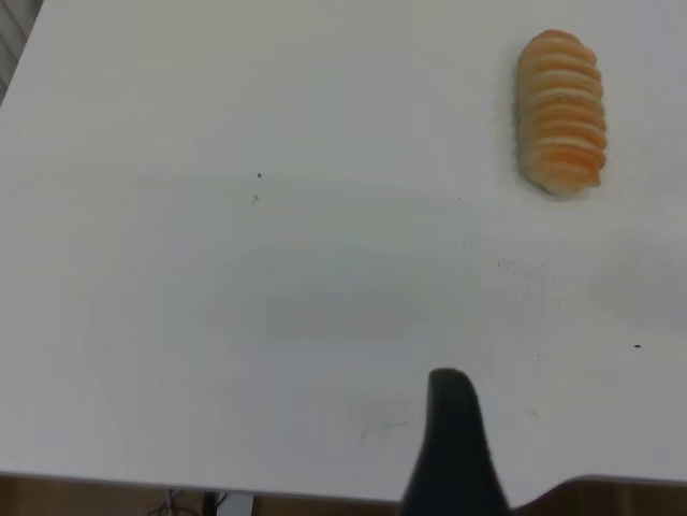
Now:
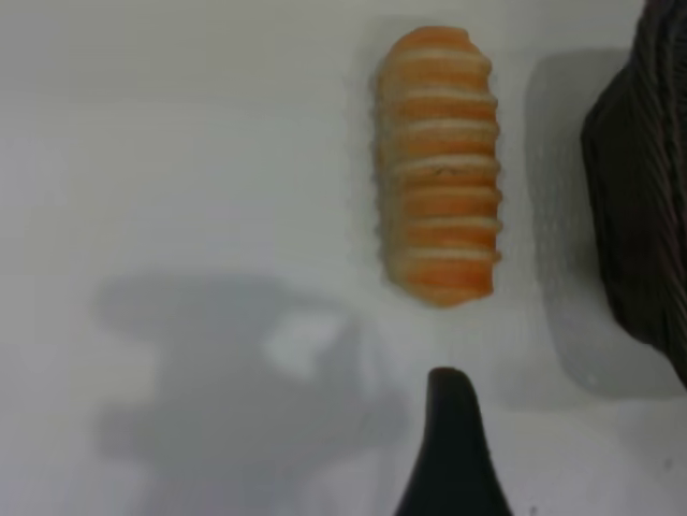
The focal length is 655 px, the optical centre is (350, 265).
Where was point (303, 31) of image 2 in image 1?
[467, 44]
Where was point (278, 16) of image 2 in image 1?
[451, 36]
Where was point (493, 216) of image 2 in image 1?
[600, 130]
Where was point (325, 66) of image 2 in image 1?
[481, 62]
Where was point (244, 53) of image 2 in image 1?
[428, 52]
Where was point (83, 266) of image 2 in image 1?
[317, 150]
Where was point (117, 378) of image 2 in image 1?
[330, 213]
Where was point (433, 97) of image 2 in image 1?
[555, 59]
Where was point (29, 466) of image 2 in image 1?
[269, 252]
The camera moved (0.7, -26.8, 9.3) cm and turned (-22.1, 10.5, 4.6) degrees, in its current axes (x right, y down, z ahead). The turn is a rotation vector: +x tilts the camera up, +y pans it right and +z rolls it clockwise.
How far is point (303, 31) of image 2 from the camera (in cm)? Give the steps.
In image 1: (467, 44)
Lens distortion: small
With the camera's turn undone = (467, 44) rotated by (22.1, -10.5, -4.6) degrees = (324, -299)
Disparity in y = -299 − 31 = -330 px
Pixels from centre = -299 − 265 = -564 px
Depth = (focal length × move down − pixels from centre × move ahead) / disparity = (655 × (-26.8) − (-564) × 9.3) / (-330) = (-17554 − (-5245.2)) / (-330) = -12308.8 / (-330) = 37.3 cm
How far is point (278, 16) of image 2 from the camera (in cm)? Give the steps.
In image 1: (451, 36)
Lens distortion: small
With the camera's turn undone = (451, 36) rotated by (22.1, -10.5, -4.6) degrees = (304, -312)
Disparity in y = -312 − 16 = -328 px
Pixels from centre = -312 − 265 = -577 px
Depth = (focal length × move down − pixels from centre × move ahead) / disparity = (655 × (-26.8) − (-577) × 9.3) / (-328) = (-17554 − (-5366.1)) / (-328) = -12187.9 / (-328) = 37.2 cm
